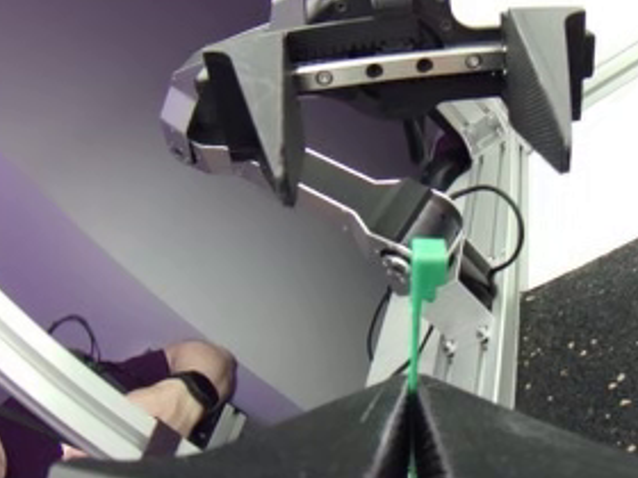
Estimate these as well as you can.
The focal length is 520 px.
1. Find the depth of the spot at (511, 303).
1.5 feet
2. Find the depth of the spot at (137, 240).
5.0 feet
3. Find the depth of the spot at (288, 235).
6.1 feet
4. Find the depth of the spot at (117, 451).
0.7 feet
